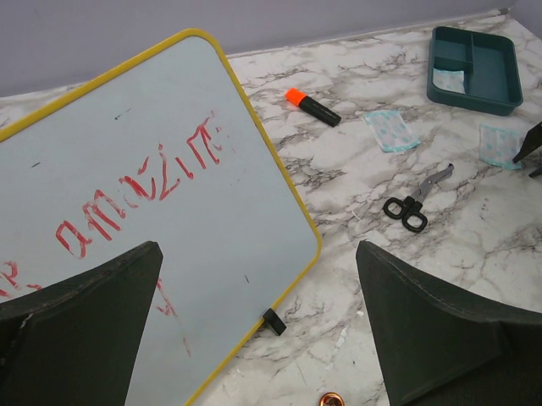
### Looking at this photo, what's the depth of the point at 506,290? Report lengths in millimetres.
410 millimetres.

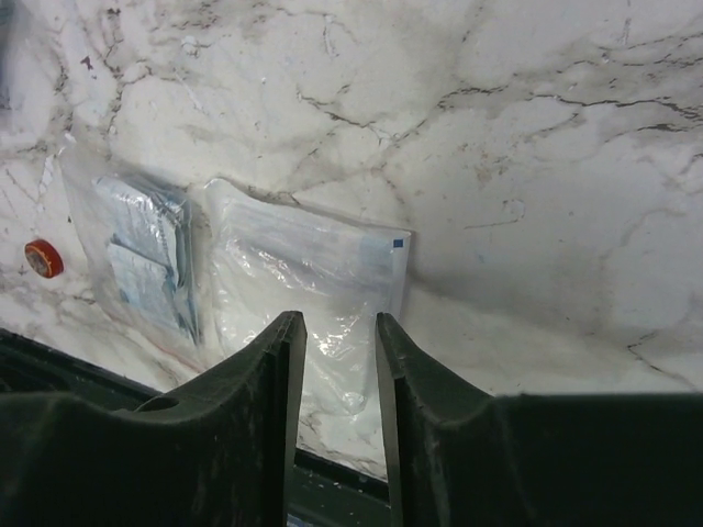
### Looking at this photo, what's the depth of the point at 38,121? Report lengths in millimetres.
219 millimetres.

